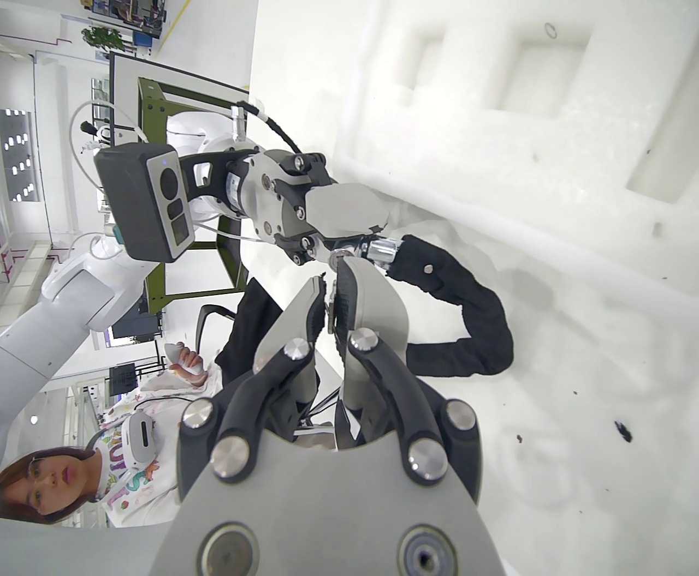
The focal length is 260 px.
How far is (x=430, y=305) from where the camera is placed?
0.855ft

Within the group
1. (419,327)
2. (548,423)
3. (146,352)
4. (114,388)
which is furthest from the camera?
(146,352)

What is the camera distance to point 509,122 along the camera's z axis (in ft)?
0.528

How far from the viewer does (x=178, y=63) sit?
316.4 cm

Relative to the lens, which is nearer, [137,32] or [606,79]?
[606,79]

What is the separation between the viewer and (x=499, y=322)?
19.4 centimetres

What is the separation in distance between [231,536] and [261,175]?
0.663 feet

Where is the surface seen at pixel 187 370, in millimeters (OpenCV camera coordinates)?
(-529, 308, 878)

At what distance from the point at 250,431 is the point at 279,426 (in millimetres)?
16

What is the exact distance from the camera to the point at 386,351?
82 mm

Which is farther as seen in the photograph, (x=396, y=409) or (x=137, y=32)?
(x=137, y=32)

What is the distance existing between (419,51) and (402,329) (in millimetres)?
245

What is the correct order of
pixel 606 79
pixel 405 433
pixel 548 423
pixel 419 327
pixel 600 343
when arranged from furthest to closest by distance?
pixel 419 327 > pixel 548 423 > pixel 600 343 > pixel 606 79 > pixel 405 433

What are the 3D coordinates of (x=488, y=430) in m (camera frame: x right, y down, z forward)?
(0.134, 0.138, 0.230)

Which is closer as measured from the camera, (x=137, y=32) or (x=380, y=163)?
(x=380, y=163)

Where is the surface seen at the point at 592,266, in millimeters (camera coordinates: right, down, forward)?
(138, -8, 135)

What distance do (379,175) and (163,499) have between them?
3.399 feet

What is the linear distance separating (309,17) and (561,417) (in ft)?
1.736

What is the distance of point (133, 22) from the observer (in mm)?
3444

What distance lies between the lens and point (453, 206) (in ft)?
0.633

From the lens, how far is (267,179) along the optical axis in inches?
7.75

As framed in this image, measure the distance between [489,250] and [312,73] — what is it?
0.335 m

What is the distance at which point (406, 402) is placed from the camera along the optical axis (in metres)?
0.067
